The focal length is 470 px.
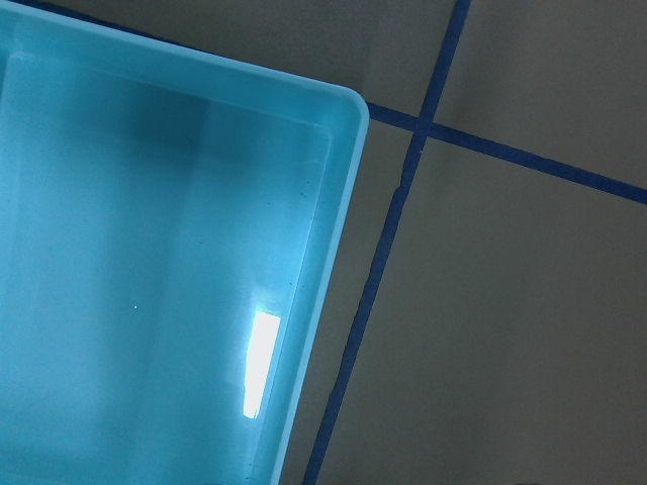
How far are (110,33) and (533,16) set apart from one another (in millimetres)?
272

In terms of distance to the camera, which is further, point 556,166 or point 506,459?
point 506,459

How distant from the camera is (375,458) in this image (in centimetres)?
36.3

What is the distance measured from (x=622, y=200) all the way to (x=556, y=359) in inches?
5.04

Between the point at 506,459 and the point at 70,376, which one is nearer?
the point at 70,376

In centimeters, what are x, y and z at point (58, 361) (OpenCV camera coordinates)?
(-19.4, 8.8, 33.9)

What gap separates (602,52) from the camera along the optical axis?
12.89 inches

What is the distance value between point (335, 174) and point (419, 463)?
23.4cm

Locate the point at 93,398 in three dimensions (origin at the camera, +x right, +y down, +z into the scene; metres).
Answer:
(-0.171, 0.116, 0.344)

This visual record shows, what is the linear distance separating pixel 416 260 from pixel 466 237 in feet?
0.13

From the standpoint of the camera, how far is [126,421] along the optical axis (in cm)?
34.8

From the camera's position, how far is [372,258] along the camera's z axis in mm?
341

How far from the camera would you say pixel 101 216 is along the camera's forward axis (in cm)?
32.7

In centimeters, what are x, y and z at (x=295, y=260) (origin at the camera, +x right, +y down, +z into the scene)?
(-2.1, 1.4, 33.7)

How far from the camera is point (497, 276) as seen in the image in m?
0.35

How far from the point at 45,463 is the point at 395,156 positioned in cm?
34.6

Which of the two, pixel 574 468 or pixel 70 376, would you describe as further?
pixel 574 468

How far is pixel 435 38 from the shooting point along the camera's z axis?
322mm

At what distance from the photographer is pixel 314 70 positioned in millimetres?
322

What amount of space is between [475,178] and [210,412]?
0.26 meters

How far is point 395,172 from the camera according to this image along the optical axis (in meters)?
0.33
